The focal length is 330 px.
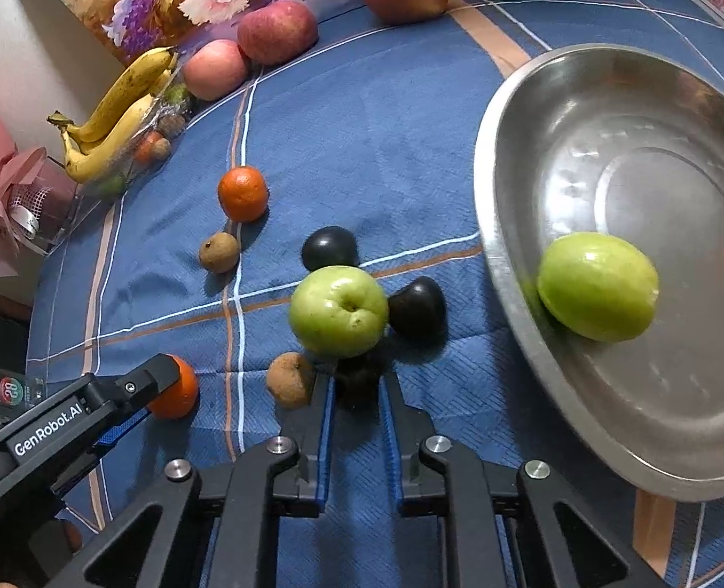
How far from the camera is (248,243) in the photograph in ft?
0.640

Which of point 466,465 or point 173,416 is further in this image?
point 173,416

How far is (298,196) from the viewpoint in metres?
0.190

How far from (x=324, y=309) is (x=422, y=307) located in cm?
3.9

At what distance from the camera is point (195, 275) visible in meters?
0.207

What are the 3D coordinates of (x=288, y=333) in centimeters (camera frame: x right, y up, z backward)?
(-3.8, -2.1, -16.6)

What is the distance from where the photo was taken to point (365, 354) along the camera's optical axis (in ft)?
0.442

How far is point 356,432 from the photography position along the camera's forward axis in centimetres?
13.8

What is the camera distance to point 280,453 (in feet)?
0.242

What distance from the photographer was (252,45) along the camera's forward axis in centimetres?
23.5

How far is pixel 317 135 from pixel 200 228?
0.108 meters

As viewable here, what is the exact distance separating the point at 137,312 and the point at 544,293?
0.279m

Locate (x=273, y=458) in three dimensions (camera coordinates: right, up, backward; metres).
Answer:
(-0.022, -0.041, -0.072)

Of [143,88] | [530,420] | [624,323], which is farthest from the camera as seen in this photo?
[143,88]

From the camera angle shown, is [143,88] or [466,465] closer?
[466,465]

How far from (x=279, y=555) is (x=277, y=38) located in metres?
0.387

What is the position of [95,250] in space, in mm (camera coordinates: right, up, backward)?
(-329, 56, -305)

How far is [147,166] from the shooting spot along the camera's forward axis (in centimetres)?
28.9

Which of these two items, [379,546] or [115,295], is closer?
[379,546]

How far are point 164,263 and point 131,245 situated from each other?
81 mm

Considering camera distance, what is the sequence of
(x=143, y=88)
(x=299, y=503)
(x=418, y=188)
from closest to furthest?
(x=299, y=503) < (x=418, y=188) < (x=143, y=88)

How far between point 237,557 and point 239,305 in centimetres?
15.6

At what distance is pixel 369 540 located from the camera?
0.119 m
